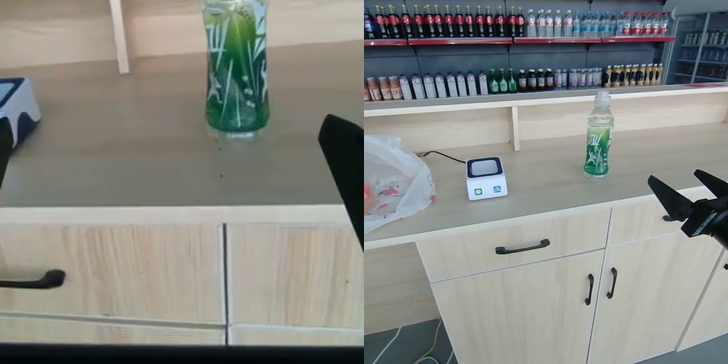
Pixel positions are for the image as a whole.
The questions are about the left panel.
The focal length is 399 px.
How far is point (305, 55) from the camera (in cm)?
69.1
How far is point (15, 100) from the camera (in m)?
0.492
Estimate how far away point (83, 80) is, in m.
0.712
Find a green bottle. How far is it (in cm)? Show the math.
Pixel: (235, 41)
Opposite edges: (206, 33), (266, 33)
Size in pixels = 266 - 206 = 60 px
Real size: about 5.8 cm
Depth = focal length * real size / size in pixels = 399 * 5.8 / 60 = 38.6 cm
